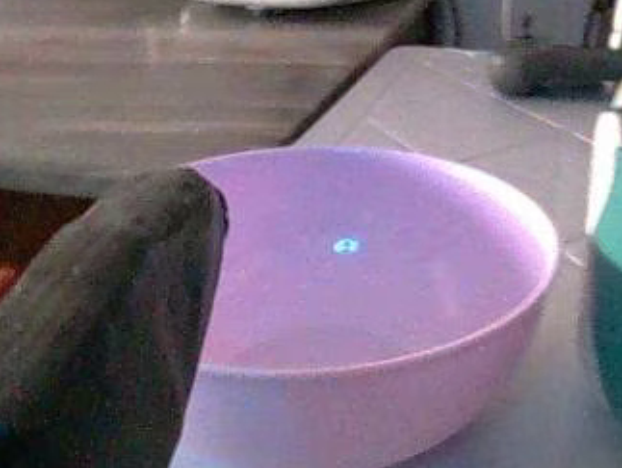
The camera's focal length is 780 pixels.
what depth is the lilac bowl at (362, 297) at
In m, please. 0.289 m
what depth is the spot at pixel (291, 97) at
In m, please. 0.557 m
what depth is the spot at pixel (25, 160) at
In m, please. 0.470 m
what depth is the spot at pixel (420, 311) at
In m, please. 0.277 m
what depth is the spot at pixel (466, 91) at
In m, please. 0.572 m
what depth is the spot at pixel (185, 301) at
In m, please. 0.087 m
